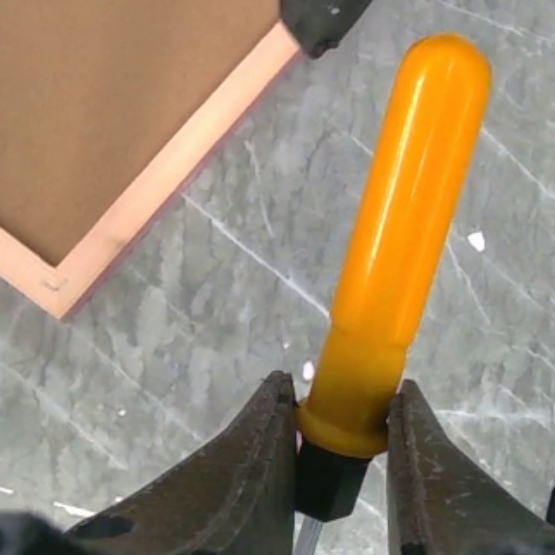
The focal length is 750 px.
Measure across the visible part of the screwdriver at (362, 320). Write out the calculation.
Actual size: about 1.5 cm
Opposite edges: (332, 311), (414, 336)
Size in pixels = sqrt((414 - 332)^2 + (336 - 311)^2) = 86 px
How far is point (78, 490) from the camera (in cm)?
30.7
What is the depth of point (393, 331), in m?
0.12
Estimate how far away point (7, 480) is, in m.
0.30
